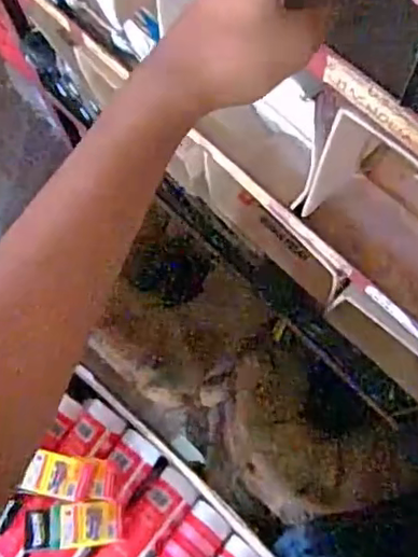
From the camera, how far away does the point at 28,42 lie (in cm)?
102.6

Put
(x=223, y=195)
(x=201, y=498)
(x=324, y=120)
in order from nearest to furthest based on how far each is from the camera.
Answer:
(x=324, y=120)
(x=201, y=498)
(x=223, y=195)

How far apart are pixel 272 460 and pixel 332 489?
11.7 centimetres

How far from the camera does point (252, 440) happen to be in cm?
119.8

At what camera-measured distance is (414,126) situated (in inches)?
15.82

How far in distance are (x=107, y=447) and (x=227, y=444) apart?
52.6 cm

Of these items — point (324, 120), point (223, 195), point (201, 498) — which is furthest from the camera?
point (223, 195)

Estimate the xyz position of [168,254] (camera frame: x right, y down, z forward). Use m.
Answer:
(-0.071, -0.045, 1.139)

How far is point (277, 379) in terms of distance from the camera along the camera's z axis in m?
1.139

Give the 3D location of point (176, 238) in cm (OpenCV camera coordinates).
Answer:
(-5.7, -7.2, 112.7)

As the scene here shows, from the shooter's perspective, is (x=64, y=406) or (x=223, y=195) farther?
(x=223, y=195)

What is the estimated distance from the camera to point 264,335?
3.698ft

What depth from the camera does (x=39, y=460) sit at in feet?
2.289

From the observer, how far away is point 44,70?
1.069 m

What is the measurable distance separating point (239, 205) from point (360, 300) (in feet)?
0.795

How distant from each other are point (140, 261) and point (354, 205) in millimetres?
532

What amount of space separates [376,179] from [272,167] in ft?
0.384

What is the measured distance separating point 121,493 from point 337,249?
35.7 centimetres

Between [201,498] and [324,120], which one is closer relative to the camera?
[324,120]

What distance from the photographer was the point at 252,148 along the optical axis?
0.723 meters

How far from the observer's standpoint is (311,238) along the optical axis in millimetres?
696

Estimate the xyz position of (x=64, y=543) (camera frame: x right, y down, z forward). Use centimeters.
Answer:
(-14.5, 26.2, 68.7)
